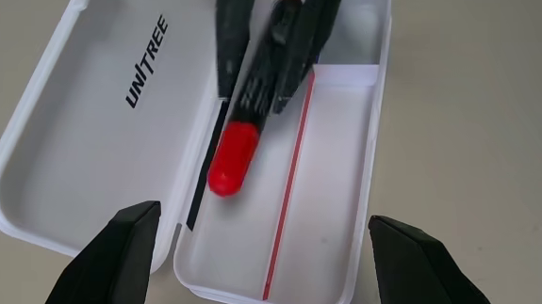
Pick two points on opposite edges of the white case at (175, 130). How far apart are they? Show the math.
Physical size ≈ 15.8 cm
Opposite edges: (16, 109), (374, 158)
Size in the image = √((374 − 16)² + (158 − 109)²) = 361 px
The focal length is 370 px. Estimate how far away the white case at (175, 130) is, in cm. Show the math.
Distance = focal length × physical size / size in the image = 370 × 15.8 / 361 = 16.2 cm
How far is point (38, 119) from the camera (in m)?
0.136
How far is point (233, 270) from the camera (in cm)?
18.6
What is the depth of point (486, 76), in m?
0.193
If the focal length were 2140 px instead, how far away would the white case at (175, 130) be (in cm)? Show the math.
Distance = focal length × physical size / size in the image = 2140 × 15.8 / 361 = 93.7 cm
